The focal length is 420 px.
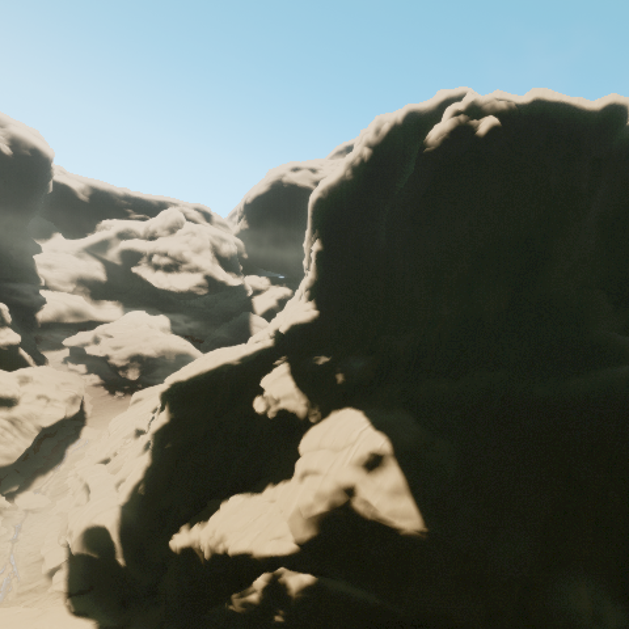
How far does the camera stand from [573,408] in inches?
1063

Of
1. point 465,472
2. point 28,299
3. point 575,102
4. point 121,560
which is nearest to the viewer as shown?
point 465,472

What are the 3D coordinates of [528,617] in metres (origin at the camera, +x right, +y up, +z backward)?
(11.91, -16.81, -21.32)

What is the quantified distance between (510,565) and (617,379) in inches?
562

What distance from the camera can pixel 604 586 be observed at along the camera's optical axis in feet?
70.0

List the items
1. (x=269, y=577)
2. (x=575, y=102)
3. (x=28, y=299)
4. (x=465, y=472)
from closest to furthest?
(x=269, y=577) → (x=465, y=472) → (x=575, y=102) → (x=28, y=299)

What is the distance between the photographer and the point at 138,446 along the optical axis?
42.8 metres

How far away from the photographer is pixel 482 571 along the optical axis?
2236cm

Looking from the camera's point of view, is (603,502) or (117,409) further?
(117,409)

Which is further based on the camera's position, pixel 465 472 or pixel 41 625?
pixel 41 625

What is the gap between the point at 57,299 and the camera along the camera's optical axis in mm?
81225

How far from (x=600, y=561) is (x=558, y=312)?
16509 mm

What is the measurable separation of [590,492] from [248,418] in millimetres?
24448

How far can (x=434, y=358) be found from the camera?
3297 cm

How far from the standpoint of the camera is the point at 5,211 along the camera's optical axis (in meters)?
73.1

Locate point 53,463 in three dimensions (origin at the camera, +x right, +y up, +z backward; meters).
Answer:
(-27.13, -15.75, -46.04)

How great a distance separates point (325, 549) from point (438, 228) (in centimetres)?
2292

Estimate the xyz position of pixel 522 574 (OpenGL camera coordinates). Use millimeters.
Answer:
(12003, -14975, -22327)

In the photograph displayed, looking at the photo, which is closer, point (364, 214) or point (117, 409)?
point (364, 214)

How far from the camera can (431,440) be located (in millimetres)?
27049

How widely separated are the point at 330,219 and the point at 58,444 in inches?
1553

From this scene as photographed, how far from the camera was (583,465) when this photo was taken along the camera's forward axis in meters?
25.0

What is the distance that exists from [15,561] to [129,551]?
30.5 ft
